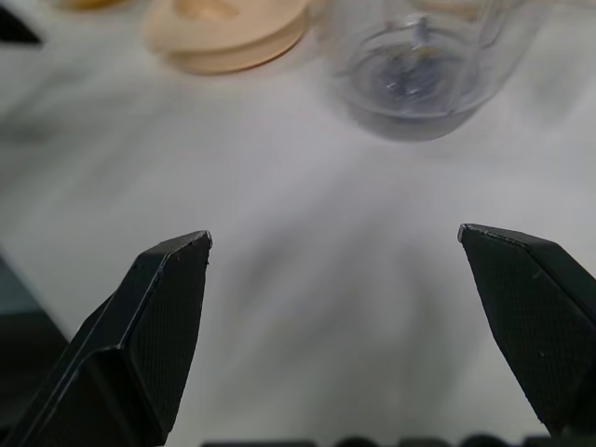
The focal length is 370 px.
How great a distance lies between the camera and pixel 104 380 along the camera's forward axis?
0.057 meters

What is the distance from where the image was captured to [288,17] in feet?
0.879

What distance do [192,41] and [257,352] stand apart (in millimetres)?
220

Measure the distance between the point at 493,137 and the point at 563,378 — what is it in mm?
162

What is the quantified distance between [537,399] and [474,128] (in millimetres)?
165

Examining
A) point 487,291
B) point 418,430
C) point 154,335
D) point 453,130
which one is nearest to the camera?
point 154,335

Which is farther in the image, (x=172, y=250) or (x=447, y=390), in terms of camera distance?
(x=447, y=390)

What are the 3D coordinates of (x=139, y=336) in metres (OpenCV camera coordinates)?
(-0.026, 0.019, 0.060)

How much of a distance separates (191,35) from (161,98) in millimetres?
52

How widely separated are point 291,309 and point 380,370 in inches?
1.70

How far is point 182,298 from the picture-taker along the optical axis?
8.0 centimetres

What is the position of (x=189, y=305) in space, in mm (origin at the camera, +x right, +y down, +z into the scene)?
(-24, 19, 84)

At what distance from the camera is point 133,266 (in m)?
0.072

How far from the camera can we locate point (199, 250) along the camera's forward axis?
3.76 inches

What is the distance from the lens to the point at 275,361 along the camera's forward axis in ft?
0.478

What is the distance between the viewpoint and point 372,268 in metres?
0.163

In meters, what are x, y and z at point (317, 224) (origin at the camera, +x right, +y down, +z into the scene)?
(0.011, 0.002, 0.181)

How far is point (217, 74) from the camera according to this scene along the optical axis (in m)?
0.260

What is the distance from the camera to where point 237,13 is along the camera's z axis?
26.5cm

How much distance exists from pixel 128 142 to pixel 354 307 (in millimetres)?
172

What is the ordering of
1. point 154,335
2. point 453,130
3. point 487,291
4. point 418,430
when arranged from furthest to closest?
point 453,130 > point 418,430 > point 487,291 > point 154,335

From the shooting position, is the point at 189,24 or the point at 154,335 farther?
the point at 189,24

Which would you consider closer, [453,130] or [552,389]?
[552,389]
